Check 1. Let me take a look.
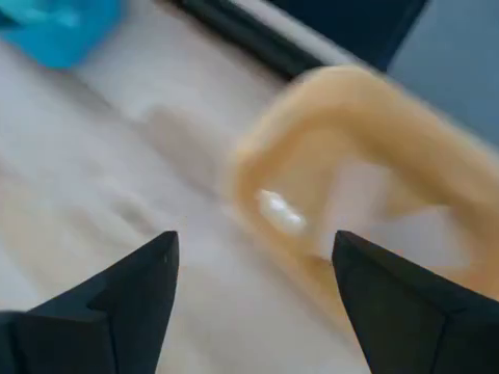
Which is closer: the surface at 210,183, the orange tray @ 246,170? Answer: The orange tray @ 246,170.
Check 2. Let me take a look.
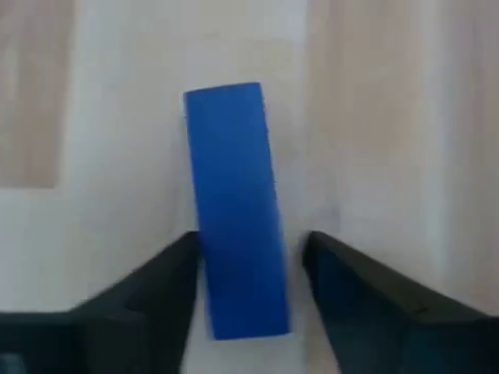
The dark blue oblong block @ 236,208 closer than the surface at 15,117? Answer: Yes.
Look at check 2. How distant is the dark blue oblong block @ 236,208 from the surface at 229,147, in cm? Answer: Approximately 1.8 centimetres.
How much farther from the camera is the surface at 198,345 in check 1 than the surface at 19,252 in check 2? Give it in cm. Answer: 10.8 centimetres.
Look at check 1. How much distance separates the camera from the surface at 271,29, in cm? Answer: Approximately 28.3 centimetres.
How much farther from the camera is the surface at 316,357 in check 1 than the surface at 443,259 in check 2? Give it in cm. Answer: 10.1 centimetres.
